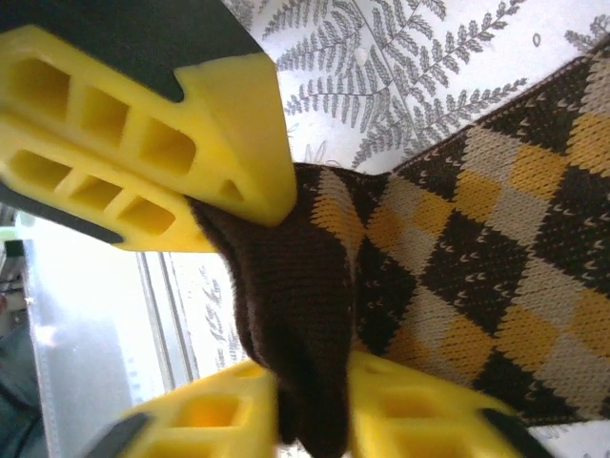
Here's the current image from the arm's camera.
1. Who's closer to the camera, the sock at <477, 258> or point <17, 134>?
point <17, 134>
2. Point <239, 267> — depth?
3.0 in
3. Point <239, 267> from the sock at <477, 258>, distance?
2.4 in
